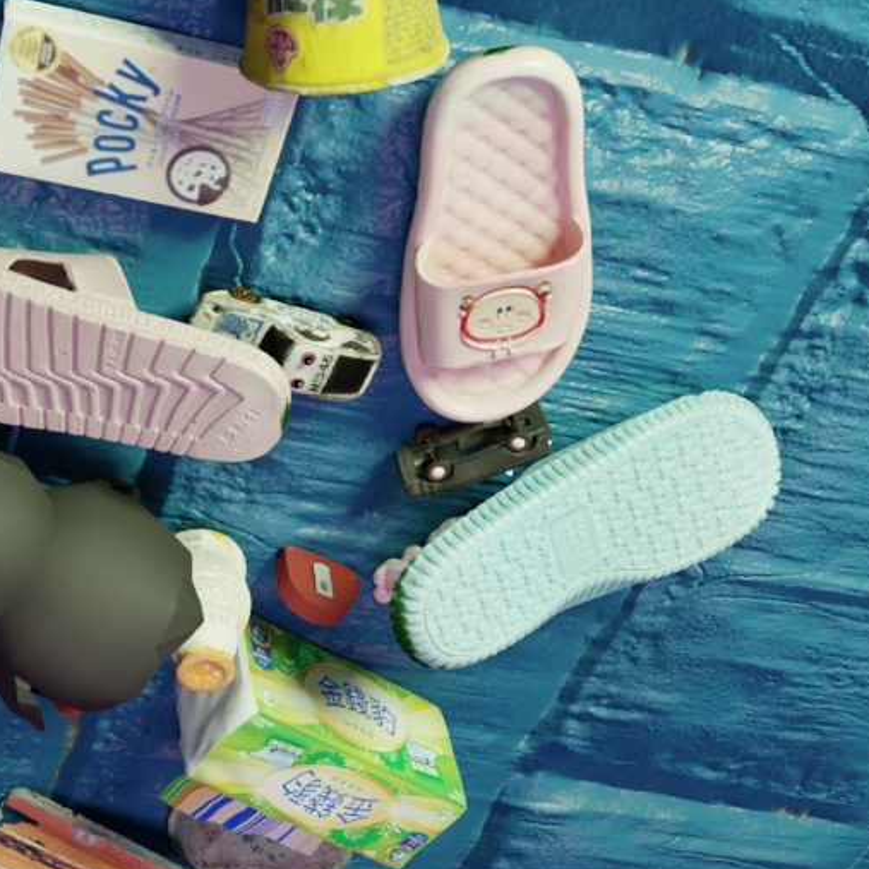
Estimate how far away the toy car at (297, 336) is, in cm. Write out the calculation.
Endpoints: (196, 306), (371, 378)
Actual size ≈ 10.7 cm
Apparent size = √((371 − 196)² + (378 − 306)²) = 189 px
Focal length ≈ 1570 px
Depth = focal length × actual size ÷ apparent size = 1570 × 10.7 ÷ 189 = 88.9 cm
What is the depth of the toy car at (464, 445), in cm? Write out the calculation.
Endpoints: (397, 467), (549, 429)
Actual size ≈ 9.4 cm
Apparent size = √((549 − 397)² + (467 − 429)²) = 157 px
Depth = focal length × actual size ÷ apparent size = 1570 × 9.4 ÷ 157 = 94.0 cm
